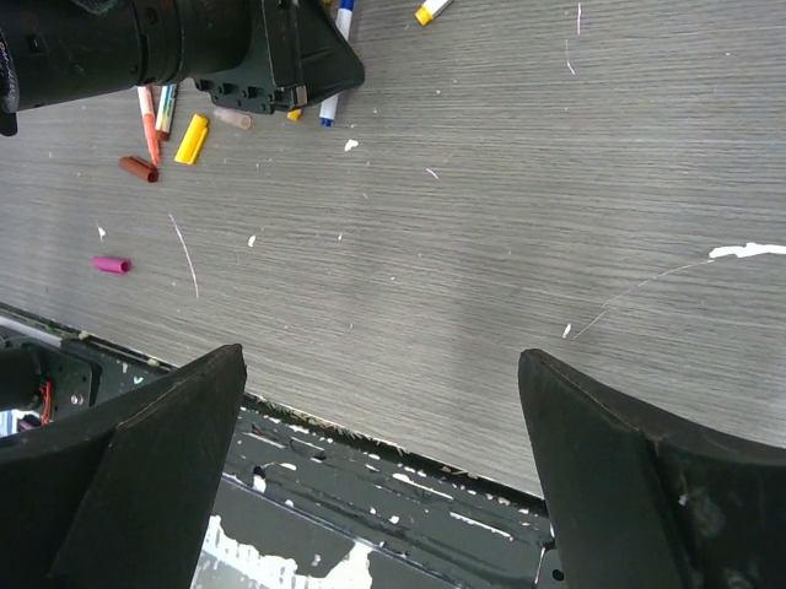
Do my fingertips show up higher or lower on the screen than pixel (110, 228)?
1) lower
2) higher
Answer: 1)
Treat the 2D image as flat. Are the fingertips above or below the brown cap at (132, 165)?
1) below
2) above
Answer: 1)
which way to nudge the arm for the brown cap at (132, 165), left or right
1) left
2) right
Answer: 1)
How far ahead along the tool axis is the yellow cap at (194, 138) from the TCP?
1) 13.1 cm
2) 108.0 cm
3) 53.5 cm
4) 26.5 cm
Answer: 4)
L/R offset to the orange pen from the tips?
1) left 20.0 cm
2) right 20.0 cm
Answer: 1)
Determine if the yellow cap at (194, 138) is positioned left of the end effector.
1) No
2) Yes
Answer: 2)
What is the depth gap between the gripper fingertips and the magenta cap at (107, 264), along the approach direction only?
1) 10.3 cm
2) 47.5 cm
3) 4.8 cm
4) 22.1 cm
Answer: 4)
